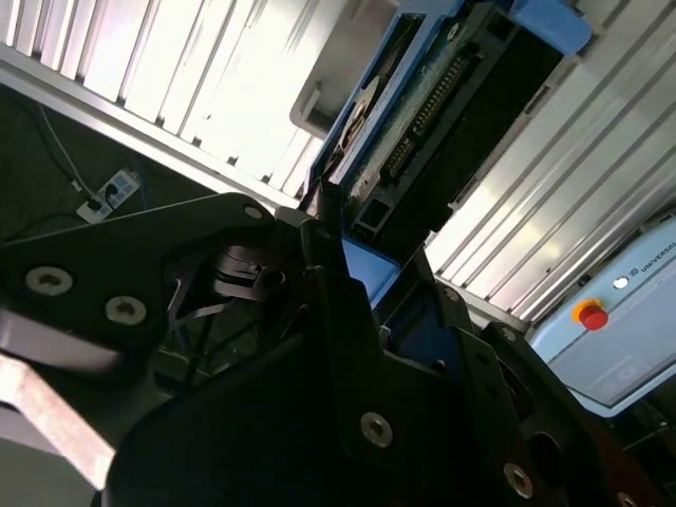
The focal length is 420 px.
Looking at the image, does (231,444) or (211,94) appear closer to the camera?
(231,444)

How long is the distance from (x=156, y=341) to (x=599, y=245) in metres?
0.564

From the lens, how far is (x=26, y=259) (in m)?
0.067

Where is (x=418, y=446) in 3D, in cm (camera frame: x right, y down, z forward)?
(1.4, 3.3, 7.1)

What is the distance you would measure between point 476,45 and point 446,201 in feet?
0.139

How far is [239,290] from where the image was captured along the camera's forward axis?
0.106 metres

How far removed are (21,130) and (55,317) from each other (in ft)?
4.975

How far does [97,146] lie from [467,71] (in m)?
1.398

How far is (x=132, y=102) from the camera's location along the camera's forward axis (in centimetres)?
41.0

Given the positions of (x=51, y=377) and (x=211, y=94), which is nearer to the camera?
(x=51, y=377)

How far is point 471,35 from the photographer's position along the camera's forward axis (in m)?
0.110

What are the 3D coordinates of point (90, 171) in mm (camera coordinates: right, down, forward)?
(-763, -248, 1291)

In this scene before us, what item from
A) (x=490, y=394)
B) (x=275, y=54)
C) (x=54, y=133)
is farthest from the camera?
(x=54, y=133)

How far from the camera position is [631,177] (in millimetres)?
463

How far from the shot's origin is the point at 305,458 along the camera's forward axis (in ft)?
0.206

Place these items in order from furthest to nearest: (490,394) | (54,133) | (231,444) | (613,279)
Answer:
(54,133) > (613,279) > (490,394) > (231,444)

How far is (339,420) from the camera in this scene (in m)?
0.062

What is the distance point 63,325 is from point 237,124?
0.395m

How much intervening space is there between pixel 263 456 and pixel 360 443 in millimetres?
14

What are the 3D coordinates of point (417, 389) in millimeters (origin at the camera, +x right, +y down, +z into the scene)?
(16, 27, 84)

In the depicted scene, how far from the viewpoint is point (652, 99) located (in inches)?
16.52

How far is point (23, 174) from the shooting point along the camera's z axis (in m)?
1.295

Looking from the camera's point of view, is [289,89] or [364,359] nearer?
[364,359]
